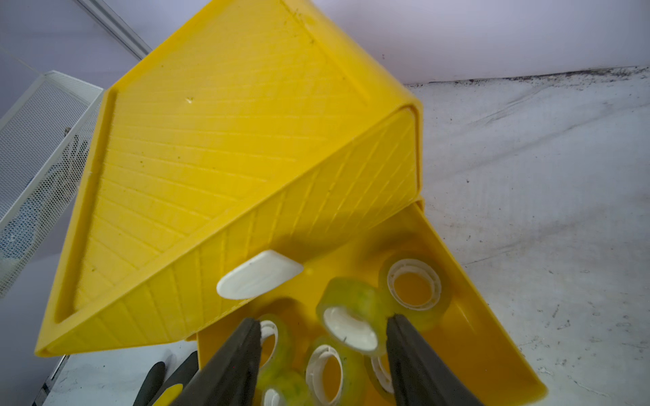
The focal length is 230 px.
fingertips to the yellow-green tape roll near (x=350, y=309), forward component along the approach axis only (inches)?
~1.2 inches

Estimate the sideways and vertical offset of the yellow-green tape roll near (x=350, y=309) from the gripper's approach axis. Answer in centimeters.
right 1.7 centimeters; down 2.7 centimeters

